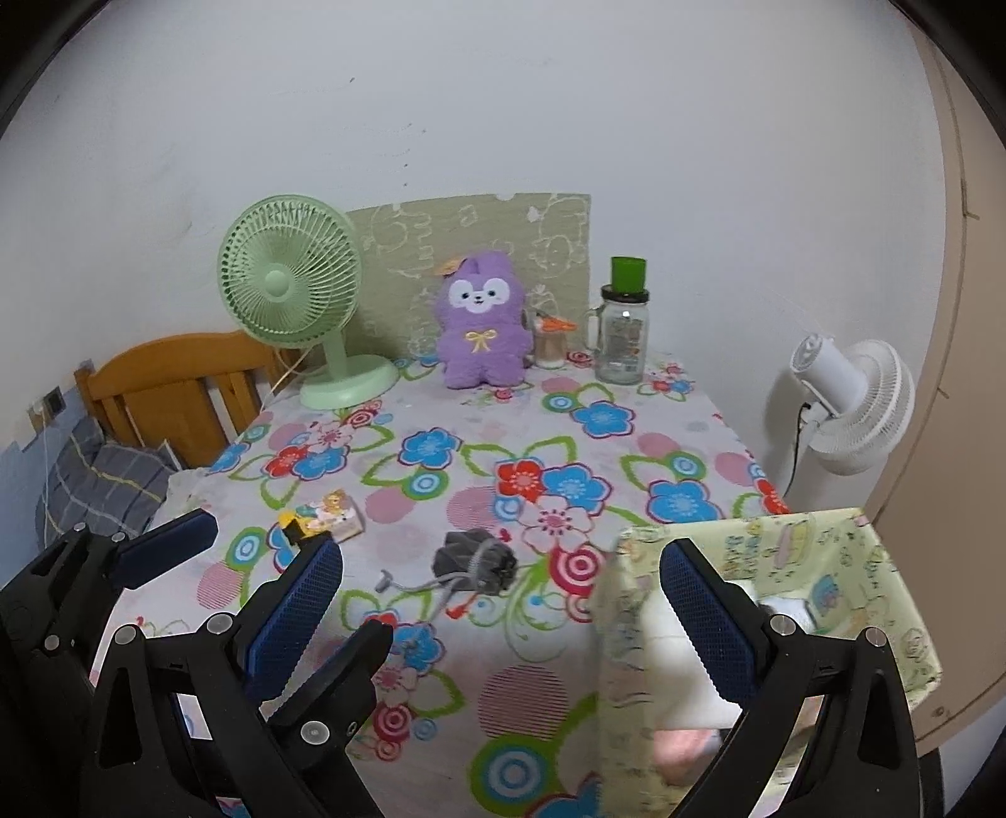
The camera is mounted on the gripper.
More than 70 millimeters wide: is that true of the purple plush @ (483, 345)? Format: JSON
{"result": true}
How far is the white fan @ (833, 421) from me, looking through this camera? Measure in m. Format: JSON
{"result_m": 0.544}
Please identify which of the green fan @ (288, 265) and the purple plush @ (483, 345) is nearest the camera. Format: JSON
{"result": "green fan"}
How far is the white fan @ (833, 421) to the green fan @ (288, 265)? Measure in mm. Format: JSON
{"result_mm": 938}
